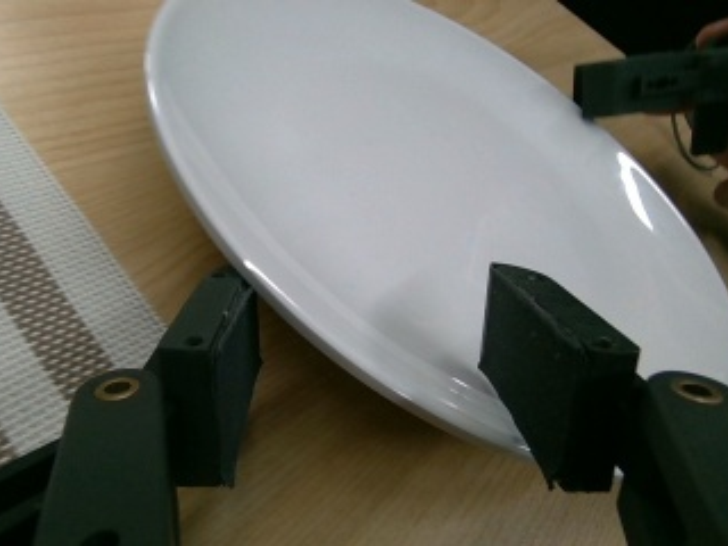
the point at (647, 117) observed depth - 35.0 centimetres
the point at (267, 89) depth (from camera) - 14.7 centimetres
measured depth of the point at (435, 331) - 12.1 centimetres
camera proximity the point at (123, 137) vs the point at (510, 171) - the point at (123, 137)
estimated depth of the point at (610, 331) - 7.3 centimetres
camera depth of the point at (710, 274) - 18.9 centimetres
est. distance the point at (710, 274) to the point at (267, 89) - 17.1 centimetres
